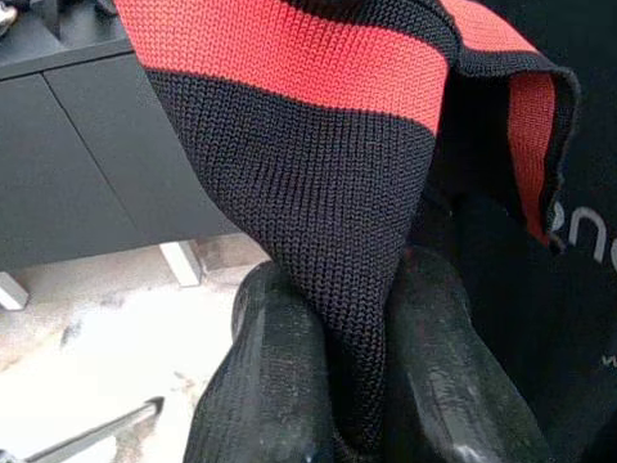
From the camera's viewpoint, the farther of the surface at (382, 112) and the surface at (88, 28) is the surface at (88, 28).
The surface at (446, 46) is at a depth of 0.080 meters.
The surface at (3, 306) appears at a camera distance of 1.076 meters.
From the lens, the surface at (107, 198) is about 0.783 meters away.
